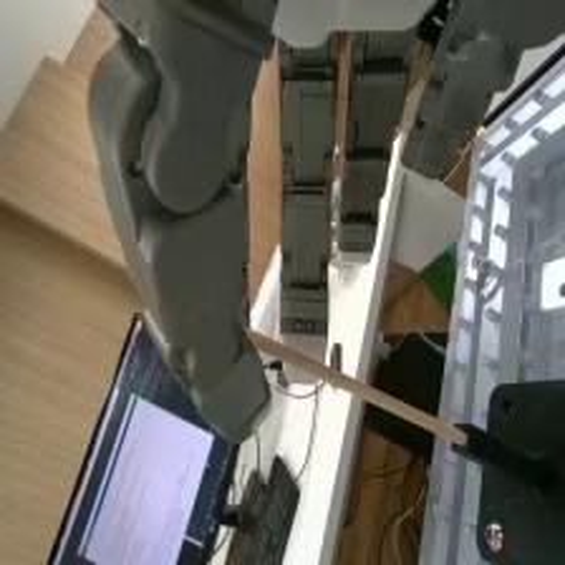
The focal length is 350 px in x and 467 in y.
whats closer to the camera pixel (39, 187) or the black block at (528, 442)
The black block at (528, 442).
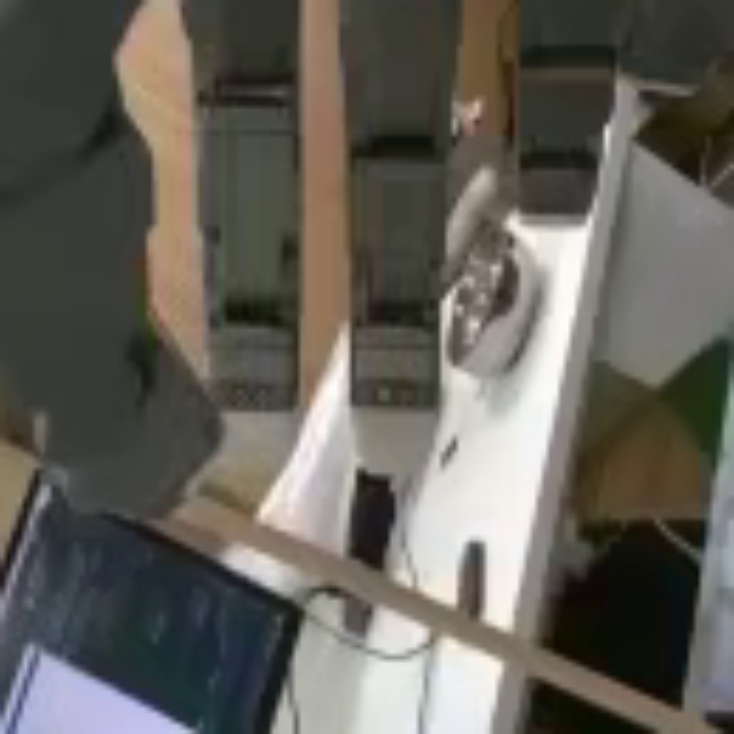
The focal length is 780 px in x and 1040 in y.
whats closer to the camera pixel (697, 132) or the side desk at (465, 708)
The side desk at (465, 708).
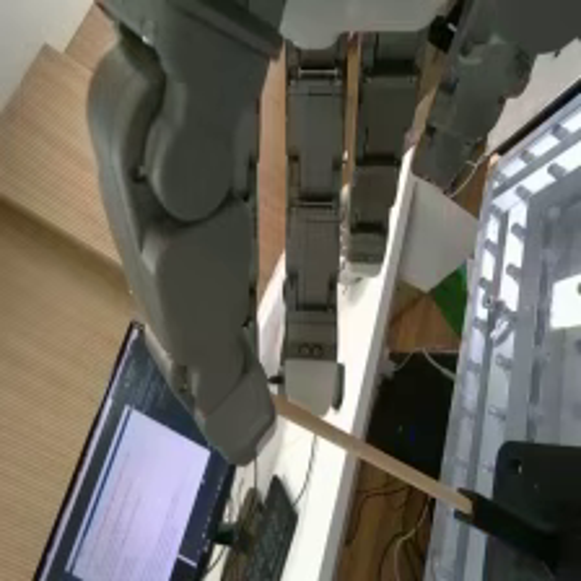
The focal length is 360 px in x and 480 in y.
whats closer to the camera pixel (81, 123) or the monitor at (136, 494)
The monitor at (136, 494).
